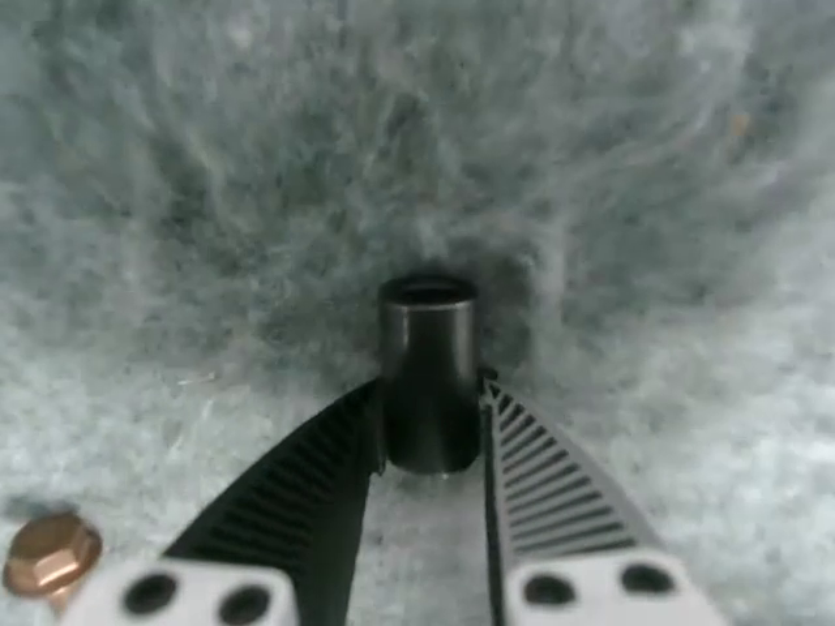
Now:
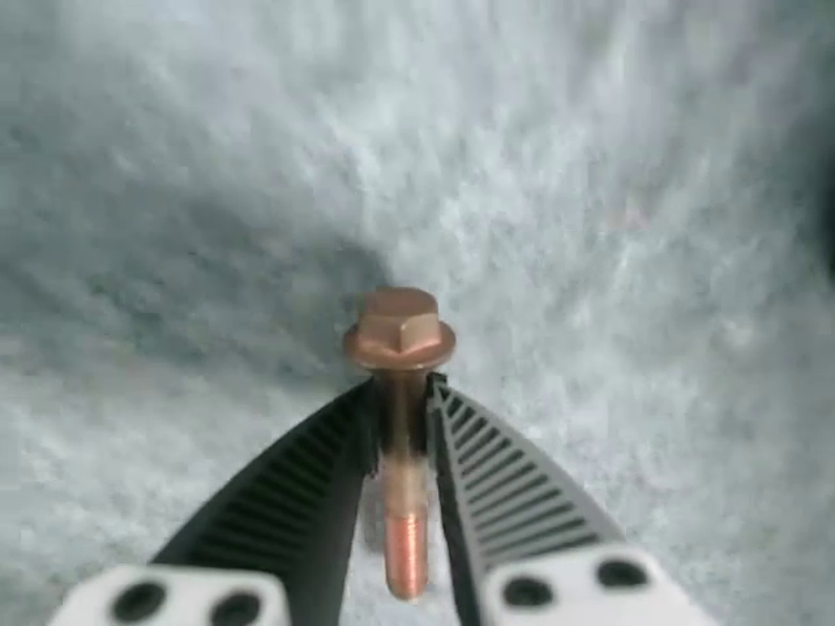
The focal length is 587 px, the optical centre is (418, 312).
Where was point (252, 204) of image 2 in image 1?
out of view
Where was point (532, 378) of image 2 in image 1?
[150, 483]
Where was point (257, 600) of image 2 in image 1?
on the gripper
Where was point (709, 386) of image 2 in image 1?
hidden
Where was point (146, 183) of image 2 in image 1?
out of view
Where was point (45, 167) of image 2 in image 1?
out of view
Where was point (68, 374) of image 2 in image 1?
out of view
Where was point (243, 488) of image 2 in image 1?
on the gripper
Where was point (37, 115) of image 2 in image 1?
out of view
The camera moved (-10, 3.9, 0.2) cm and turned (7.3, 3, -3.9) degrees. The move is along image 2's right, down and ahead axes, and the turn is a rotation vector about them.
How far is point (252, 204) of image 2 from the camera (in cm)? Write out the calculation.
Match in image 1: out of view, so can't triangulate
Depth by eye ≈ 12.2 cm
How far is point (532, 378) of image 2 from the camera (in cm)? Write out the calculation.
Match in image 1: (150, 483)
Lens distortion: small
Without the rotation = (150, 483) rotated by (-7.3, -3, 3.9) degrees = (84, 552)
Disparity in x = 84 − 532 = -448 px
Pixels from centre = 84 − 418 = -334 px
Depth = (focal length × move right − pixels from centre × move ahead) / disparity = (587 × (-10) − (-334) × 0.2) / (-448) = (-5870 − (-66.8)) / (-448) = -5803.2 / (-448) = 13.0 cm
